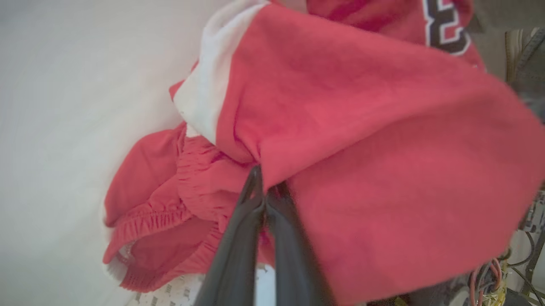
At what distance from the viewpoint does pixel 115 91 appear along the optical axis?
14.4cm

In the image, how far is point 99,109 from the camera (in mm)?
142

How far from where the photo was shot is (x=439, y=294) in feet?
0.697

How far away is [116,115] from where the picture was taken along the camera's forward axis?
0.473 feet

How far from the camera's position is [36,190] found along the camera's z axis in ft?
0.431

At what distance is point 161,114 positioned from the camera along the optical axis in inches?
6.03

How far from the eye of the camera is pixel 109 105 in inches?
5.65

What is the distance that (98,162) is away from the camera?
0.469 ft

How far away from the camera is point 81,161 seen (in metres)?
0.140
